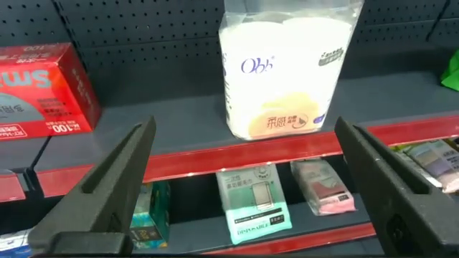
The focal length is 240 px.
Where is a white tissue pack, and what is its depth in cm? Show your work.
Location: (282, 68)
Edges: (223, 70), (341, 70)
Size in pixels = 341 - 223 = 118 px
True size ≈ 15.5 cm
Depth = focal length · true size / size in pixels = 240 · 15.5 / 118 = 31.5 cm
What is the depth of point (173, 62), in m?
0.532
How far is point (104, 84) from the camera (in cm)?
47.7
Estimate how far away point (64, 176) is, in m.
0.324
